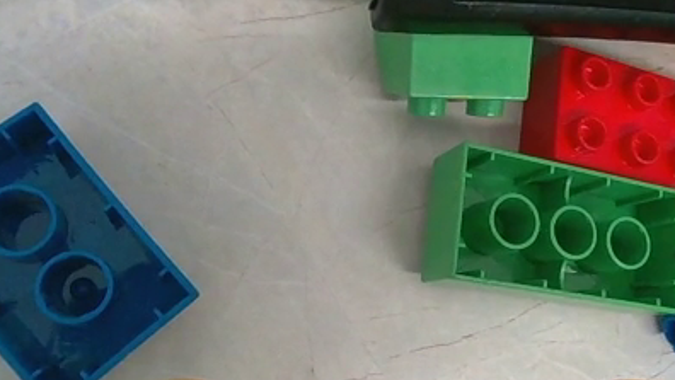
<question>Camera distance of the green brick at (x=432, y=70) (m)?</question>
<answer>About 0.154 meters.</answer>
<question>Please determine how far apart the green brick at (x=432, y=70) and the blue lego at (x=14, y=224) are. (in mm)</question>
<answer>It comes to 94 millimeters.</answer>
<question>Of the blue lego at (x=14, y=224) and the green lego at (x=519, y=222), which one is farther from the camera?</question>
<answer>The more distant is the green lego.</answer>
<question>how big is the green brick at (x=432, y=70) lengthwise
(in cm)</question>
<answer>I'd guess 3.7 centimeters.</answer>
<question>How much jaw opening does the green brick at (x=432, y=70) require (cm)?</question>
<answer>Just about 1.5 centimeters.</answer>
